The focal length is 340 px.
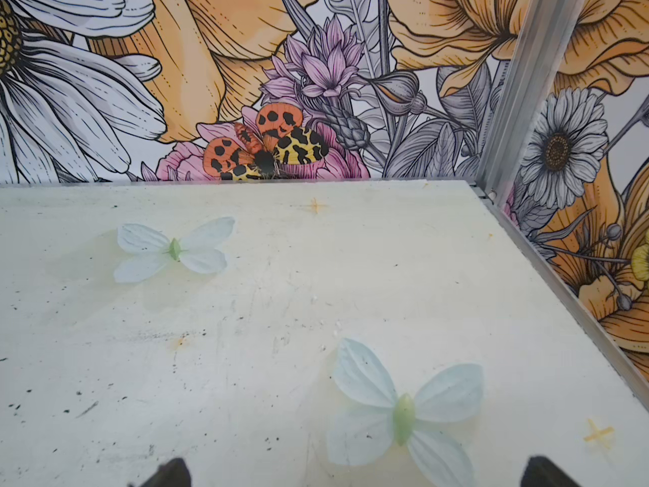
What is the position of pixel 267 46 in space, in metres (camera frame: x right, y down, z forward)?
(-0.055, -0.185, 0.373)

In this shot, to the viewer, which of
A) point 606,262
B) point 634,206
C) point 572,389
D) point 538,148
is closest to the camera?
point 572,389

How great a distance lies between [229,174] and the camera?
449mm

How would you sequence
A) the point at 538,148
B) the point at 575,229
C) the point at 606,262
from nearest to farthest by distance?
the point at 606,262, the point at 575,229, the point at 538,148

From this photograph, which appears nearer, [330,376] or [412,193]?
[330,376]

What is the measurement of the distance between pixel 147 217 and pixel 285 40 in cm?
21.7

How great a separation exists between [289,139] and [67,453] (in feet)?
1.123

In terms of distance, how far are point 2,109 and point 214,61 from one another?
0.217 metres

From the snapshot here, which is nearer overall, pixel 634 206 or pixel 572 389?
pixel 572 389

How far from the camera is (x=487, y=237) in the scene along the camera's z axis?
33.4 centimetres

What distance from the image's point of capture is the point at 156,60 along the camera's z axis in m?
0.375

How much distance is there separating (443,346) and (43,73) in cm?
44.3

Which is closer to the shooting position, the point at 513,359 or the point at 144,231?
the point at 513,359

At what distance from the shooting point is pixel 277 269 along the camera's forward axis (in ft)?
0.981

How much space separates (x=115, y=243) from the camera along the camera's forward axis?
0.327m

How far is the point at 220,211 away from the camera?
0.364 m

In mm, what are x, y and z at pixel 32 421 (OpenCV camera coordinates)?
(-165, 96, 201)

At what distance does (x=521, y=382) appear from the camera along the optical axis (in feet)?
0.694

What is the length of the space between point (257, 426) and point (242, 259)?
5.77 inches

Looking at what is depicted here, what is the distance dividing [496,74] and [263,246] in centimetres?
33.3

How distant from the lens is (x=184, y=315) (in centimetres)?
26.1

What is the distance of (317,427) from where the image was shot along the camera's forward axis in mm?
192

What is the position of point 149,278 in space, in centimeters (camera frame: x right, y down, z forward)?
(-14.1, 2.9, 29.1)
